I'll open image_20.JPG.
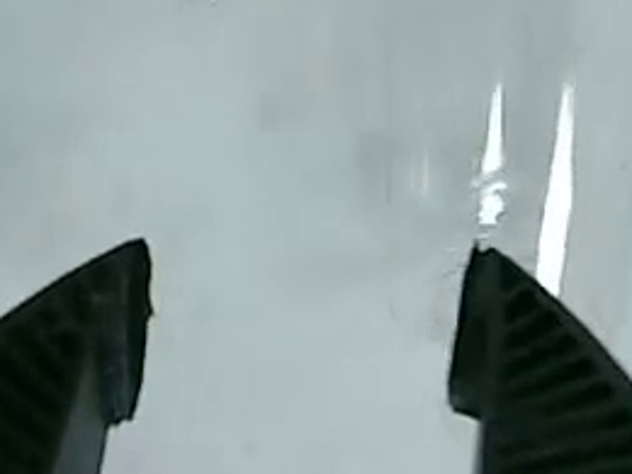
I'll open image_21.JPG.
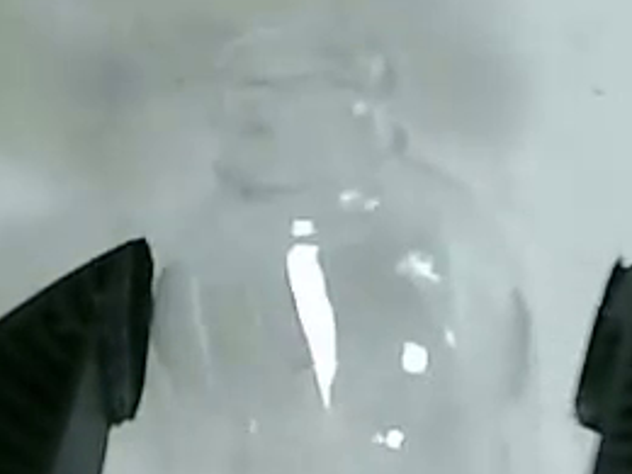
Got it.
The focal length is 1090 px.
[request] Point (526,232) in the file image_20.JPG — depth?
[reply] ~223 millimeters
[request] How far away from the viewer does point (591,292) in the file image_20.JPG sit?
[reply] ~231 millimeters
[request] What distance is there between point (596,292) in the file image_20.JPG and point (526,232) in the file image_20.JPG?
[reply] ~21 millimeters
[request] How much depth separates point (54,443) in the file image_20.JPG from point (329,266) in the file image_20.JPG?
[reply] ~116 millimeters
